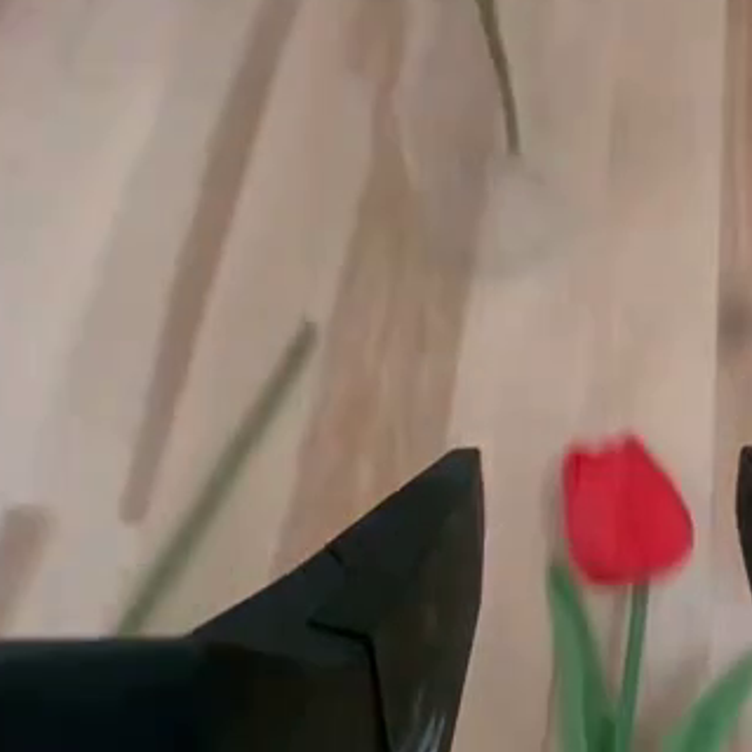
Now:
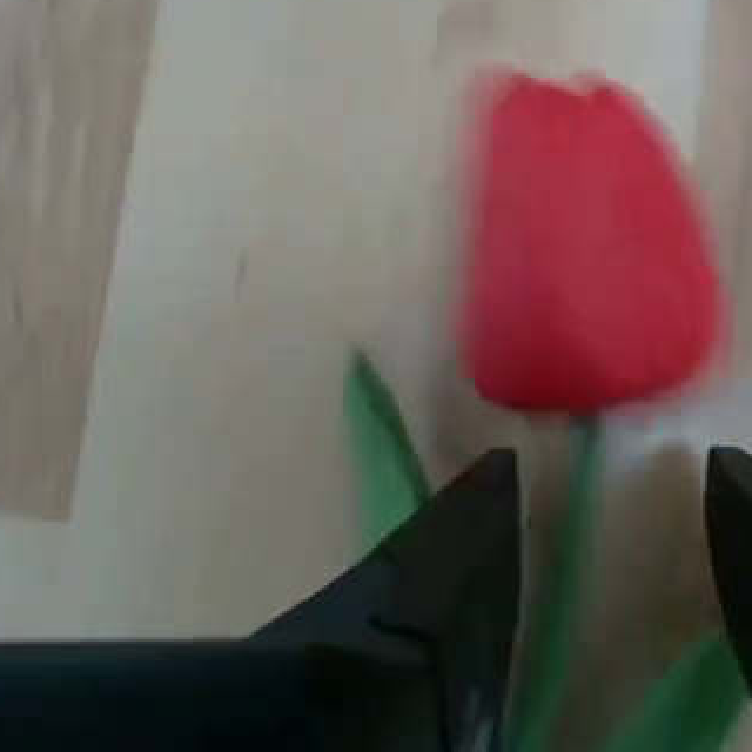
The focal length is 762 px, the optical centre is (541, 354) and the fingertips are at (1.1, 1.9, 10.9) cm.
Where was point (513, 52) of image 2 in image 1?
[617, 417]
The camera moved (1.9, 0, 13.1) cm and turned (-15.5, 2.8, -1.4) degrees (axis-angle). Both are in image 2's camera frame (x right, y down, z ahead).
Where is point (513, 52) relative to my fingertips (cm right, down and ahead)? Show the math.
In image 1: (617, 417)
Lens distortion: small
With the camera's turn undone = (617, 417) rotated by (15.5, -2.8, 1.4) degrees = (581, 211)
Parallax in y = 211 - 52 = 159 px
Pixels from centre = 211 - 354 = -143 px
Depth = (focal length * move down - pixels from centre * move ahead) / parallax = (762 * 0 - (-143) * 13.1) / 159 = (0 - (-1873.3)) / 159 = 1873.3 / 159 = 11.8 cm
Right of the camera = (x - centre x) * depth / focal length = (513 - 541) * 11.8 / 762 = -0.4 cm
Down from the camera = (y - centre y) * depth / focal length = (52 - 354) * 11.8 / 762 = -4.7 cm
Offset = (right, down, depth) - fingertips = (-0.4, -4.7, 11.8) - (1.1, 1.9, 10.9) = (-1.5, -6.6, 0.9) cm
Is that point where the fingertips would close? no
